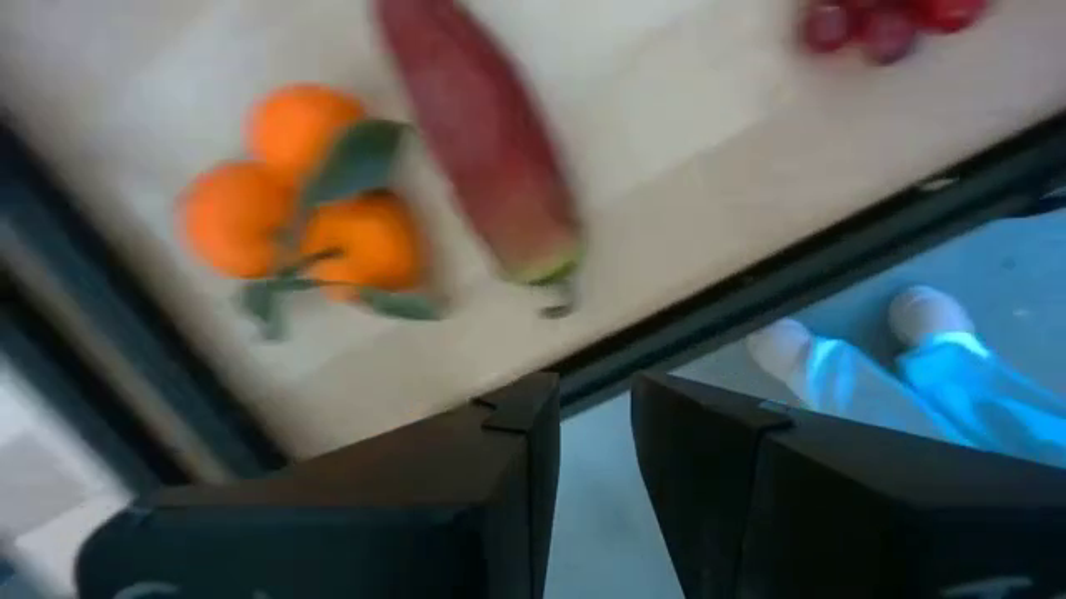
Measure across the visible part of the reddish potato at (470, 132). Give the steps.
True span: about 4.0 cm
Edges: (429, 152), (533, 103)
Span in the image = sqrt((533 - 429)^2 + (152 - 103)^2) = 115 px
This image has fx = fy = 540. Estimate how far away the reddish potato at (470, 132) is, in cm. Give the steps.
Distance = focal length * true span / span in the image = 540 * 4.0 / 115 = 18.8 cm
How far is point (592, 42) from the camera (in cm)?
19.2
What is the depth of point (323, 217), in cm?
19.1
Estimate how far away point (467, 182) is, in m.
0.188
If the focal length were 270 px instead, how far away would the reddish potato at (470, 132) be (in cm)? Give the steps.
Distance = focal length * true span / span in the image = 270 * 4.0 / 115 = 9.4 cm
